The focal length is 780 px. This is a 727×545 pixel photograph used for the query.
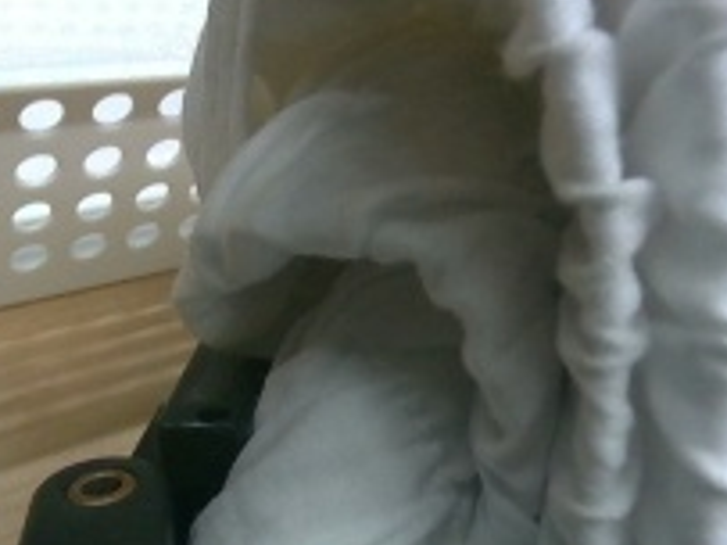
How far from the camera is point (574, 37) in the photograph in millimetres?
57

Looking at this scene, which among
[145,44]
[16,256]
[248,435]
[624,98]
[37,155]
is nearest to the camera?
[624,98]

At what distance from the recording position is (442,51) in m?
0.071

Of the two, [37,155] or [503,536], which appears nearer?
[503,536]

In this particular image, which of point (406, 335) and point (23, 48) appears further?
point (23, 48)

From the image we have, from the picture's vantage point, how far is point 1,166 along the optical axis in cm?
16.2

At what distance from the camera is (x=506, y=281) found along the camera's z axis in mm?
66

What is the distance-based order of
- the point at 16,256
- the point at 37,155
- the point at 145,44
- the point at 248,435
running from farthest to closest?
1. the point at 145,44
2. the point at 16,256
3. the point at 37,155
4. the point at 248,435

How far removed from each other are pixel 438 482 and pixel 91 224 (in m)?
0.146

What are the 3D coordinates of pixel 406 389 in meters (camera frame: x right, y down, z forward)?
(0.004, 0.011, 0.073)

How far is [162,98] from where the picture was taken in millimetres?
172

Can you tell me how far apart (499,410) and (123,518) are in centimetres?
3.4

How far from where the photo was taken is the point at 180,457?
3.08 inches

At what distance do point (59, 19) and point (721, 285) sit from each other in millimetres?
283

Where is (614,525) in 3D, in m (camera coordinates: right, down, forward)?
(0.020, 0.020, 0.059)

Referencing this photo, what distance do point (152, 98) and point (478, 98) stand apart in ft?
0.385

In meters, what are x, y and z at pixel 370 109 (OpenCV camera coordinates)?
(0.001, -0.015, 0.072)

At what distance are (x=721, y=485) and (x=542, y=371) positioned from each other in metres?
0.016

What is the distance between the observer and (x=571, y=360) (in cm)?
6.0

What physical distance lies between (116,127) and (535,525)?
136 millimetres

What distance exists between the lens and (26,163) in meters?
0.166

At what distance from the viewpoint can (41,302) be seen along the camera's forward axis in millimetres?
210

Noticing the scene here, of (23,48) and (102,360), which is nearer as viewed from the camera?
(102,360)
